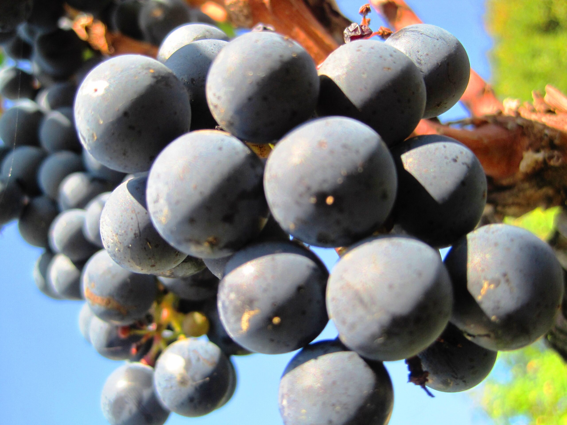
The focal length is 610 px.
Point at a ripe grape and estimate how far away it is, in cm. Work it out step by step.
Location: (330, 181)
Edge pixels: (269, 206), (391, 156)
Size in the image = sqrt((391 - 269)^2 + (206 - 156)^2) = 132 px
Real size ≈ 1.4 cm
Depth = focal length * real size / size in the image = 610 * 1.4 / 132 = 6.5 cm
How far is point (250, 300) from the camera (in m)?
0.07
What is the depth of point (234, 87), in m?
0.07
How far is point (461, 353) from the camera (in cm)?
7.4
